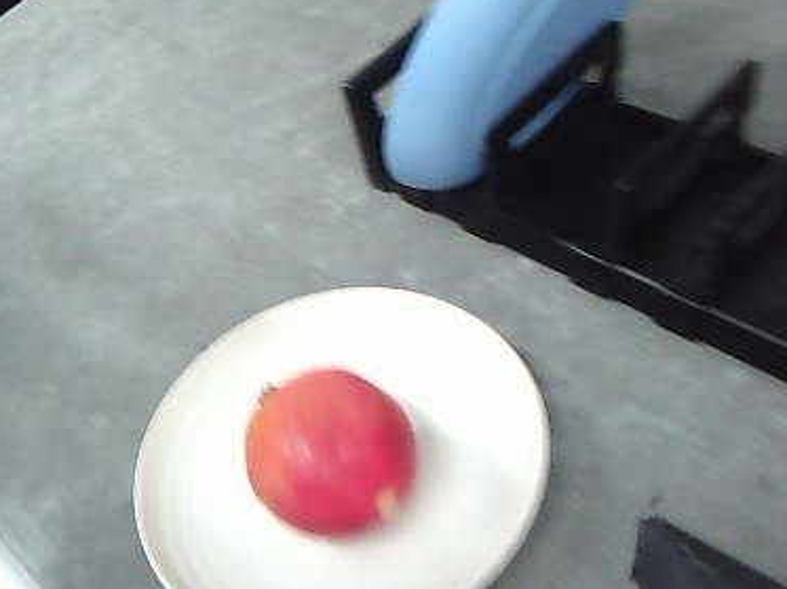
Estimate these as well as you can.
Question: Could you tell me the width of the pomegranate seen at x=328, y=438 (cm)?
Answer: roughly 7.6 centimeters

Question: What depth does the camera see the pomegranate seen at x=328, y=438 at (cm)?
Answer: roughly 41.0 centimeters

